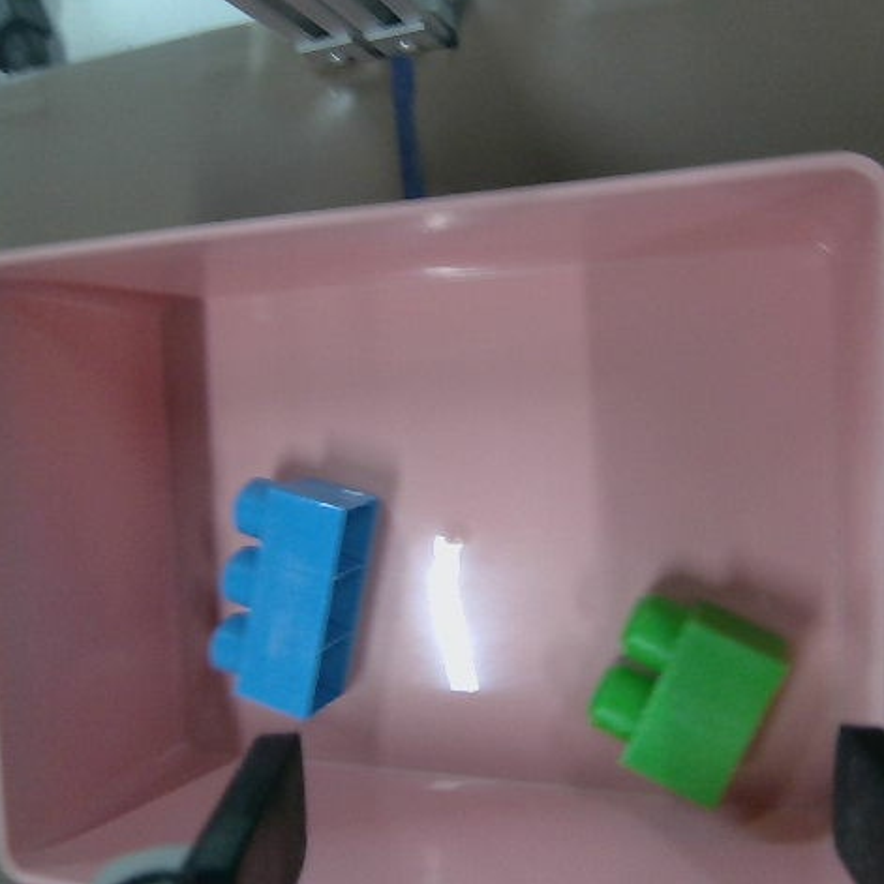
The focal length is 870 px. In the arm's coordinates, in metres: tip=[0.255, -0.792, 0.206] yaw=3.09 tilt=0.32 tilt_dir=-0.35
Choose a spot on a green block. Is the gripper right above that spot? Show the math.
Green block: at (697, 695)
Going straight down, the gripper lands at: (682, 568)
Error right in the picture ≈ 0.008 m
Error up in the picture ≈ -0.042 m
Picture right, in the arm's axes = (cos(yaw), sin(yaw)) = (cos(3.09), sin(3.09)) = (-0.999, 0.052)
Picture up, in the arm's axes = (-sin(yaw), cos(yaw)) = (-0.052, -0.999)
Move = error right * picture right + error up * picture up = 0.008 * (-0.999, 0.052) + (-0.042) * (-0.052, -0.999) = (-0.006, 0.042) m
New position = tip + move = (0.255, -0.792) + (-0.006, 0.042) = (0.249, -0.750) m
Distance to move = sqrt((-0.006)^2 + 0.042^2) = 0.042 m
Lined up (within 0.02 m)? 0.042 >= 0.02, so no
